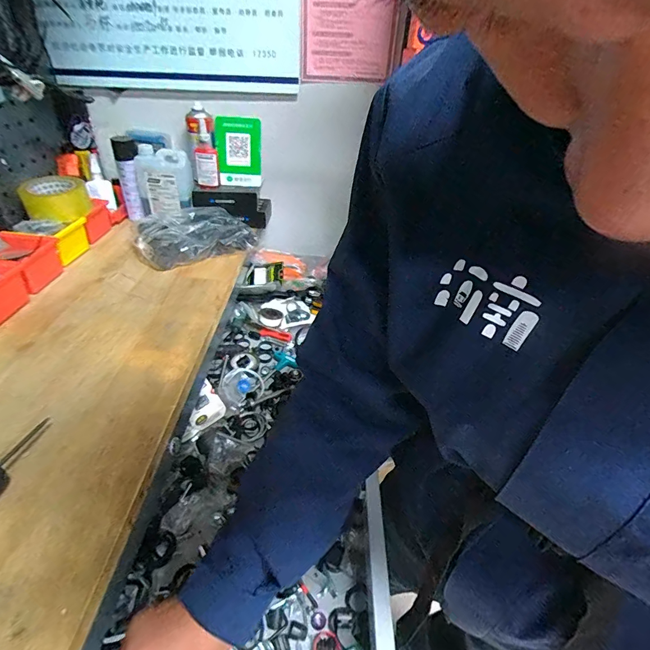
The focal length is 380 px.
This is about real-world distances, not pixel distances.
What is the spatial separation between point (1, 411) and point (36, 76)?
61.7 centimetres

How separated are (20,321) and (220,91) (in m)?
0.636

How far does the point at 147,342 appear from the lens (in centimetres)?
61.4

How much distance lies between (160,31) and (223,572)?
3.220 ft

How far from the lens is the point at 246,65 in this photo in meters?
0.831

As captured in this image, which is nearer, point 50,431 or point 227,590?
point 227,590

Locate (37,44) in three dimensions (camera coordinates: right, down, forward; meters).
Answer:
(-0.533, -0.519, 0.701)

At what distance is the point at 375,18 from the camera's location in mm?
784

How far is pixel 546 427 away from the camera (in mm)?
195

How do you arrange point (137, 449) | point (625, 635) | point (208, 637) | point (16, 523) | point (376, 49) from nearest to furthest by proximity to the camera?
point (625, 635), point (208, 637), point (16, 523), point (137, 449), point (376, 49)

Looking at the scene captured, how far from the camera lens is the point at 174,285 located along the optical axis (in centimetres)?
75.7

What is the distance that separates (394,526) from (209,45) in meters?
0.972

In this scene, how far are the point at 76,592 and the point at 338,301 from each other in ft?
1.169

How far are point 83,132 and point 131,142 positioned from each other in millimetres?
114

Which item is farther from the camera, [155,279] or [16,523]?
[155,279]

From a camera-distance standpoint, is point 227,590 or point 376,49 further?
point 376,49

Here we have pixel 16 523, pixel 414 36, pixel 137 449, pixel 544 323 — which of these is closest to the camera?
pixel 544 323

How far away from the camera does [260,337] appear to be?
89.1 centimetres

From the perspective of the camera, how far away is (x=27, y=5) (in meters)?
0.643

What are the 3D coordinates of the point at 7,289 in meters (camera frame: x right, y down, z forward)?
(-0.518, -0.057, 0.616)

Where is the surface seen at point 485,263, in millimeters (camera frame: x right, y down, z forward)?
(97, -37, 228)

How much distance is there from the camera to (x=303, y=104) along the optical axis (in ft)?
2.904

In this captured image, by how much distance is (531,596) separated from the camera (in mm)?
322
